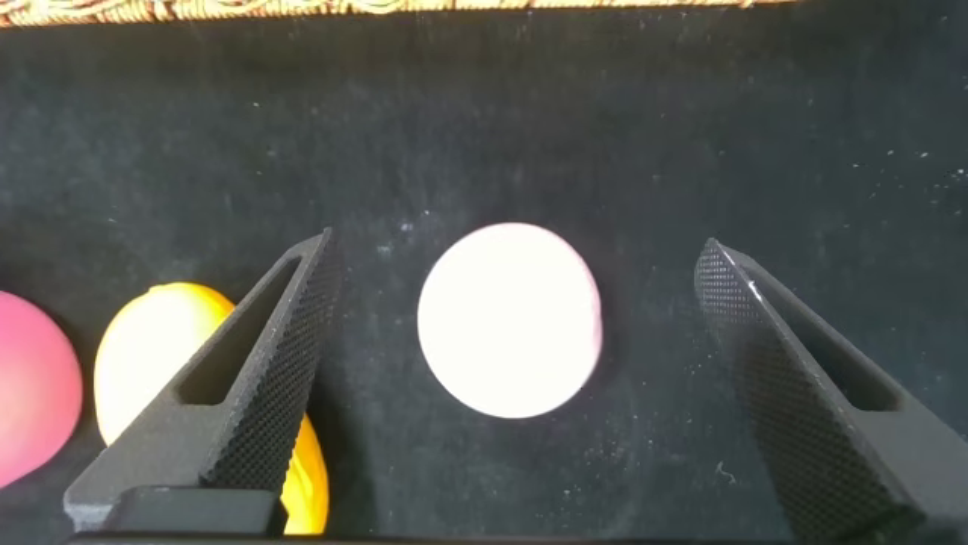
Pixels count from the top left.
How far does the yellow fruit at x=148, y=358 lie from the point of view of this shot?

0.156 metres

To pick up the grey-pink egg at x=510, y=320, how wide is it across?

0.062 metres

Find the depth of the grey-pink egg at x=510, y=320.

0.159 metres

